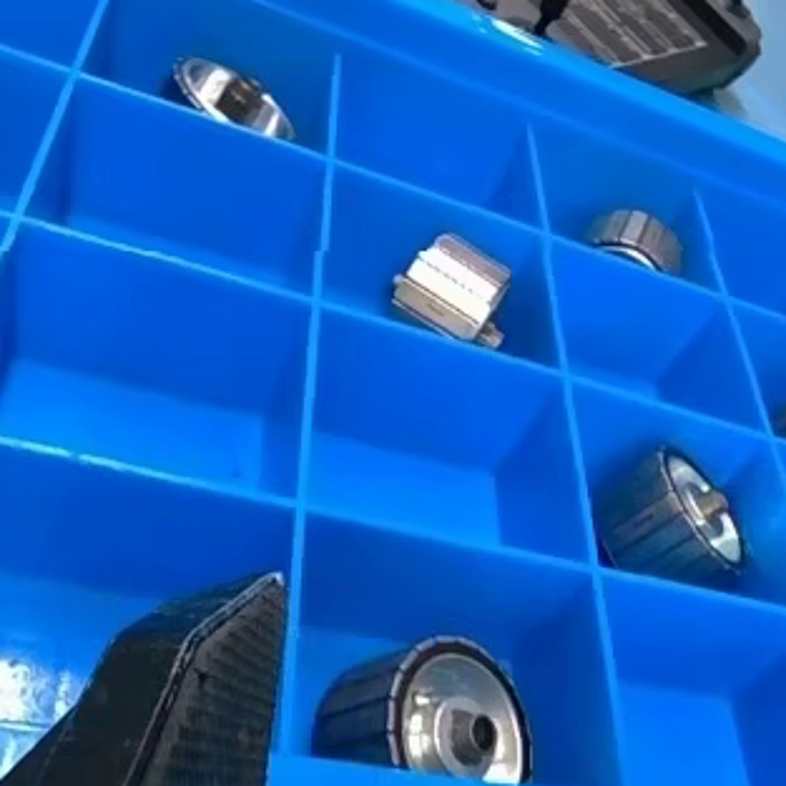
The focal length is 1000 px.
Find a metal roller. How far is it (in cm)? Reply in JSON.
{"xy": [430, 706], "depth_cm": 15.5}
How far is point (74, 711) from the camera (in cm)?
7.2
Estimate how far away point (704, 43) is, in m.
0.409
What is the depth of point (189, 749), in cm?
7.3
